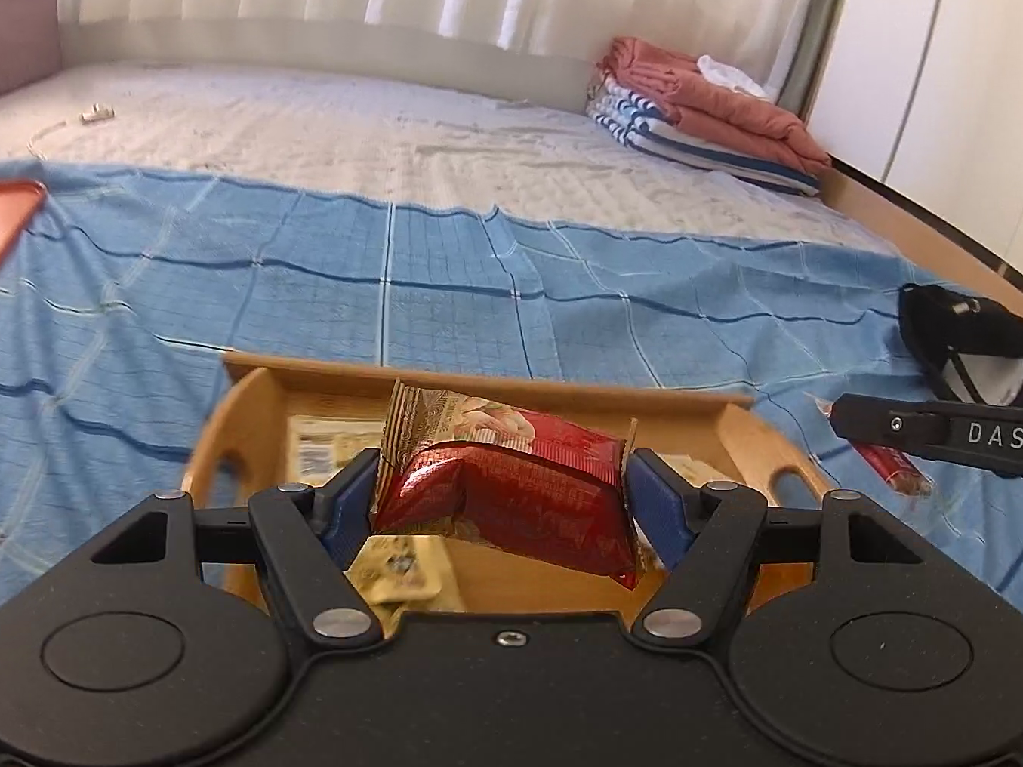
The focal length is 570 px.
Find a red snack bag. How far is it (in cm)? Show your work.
Pixel: (474, 469)
Opposite edges: (381, 454), (624, 508)
Apparent size = sqrt((624 - 381)^2 + (508 - 454)^2) = 249 px
Actual size: about 6.2 cm
Distance from the camera = focal length * actual size / apparent size = 570 * 6.2 / 249 = 14.2 cm
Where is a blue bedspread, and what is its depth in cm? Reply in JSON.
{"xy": [63, 390], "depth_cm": 25.9}
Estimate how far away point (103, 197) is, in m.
0.46
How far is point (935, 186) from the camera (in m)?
0.97
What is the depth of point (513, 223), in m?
0.66
